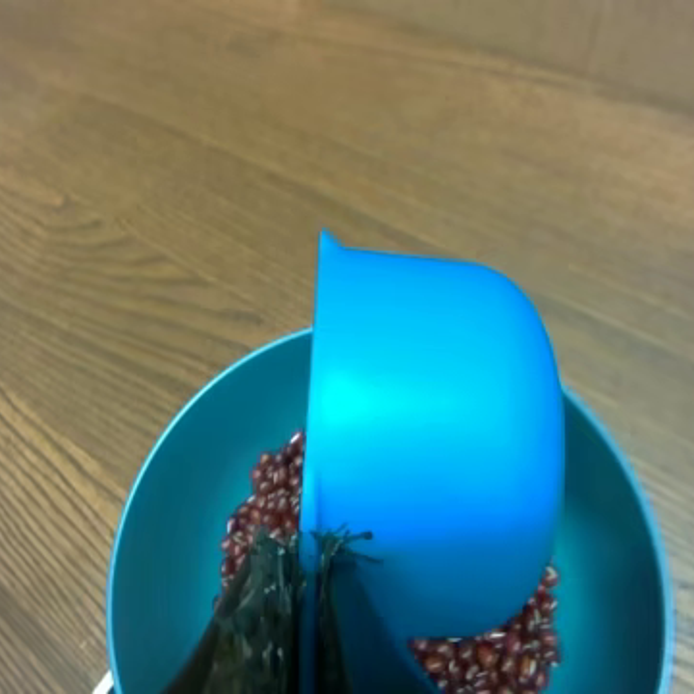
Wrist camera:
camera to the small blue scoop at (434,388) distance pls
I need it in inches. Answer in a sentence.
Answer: The range from the camera to the small blue scoop at (434,388) is 4.0 inches.
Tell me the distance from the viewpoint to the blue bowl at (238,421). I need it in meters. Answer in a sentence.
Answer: Along the camera's viewing axis, the blue bowl at (238,421) is 0.244 meters out.
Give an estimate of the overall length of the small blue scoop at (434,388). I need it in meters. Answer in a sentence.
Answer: At its longest, the small blue scoop at (434,388) measures roughly 0.068 meters.
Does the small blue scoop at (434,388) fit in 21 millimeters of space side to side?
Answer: No.
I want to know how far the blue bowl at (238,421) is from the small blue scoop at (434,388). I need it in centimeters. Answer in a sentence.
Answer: The direct distance between the blue bowl at (238,421) and the small blue scoop at (434,388) works out to 15.4 centimeters.
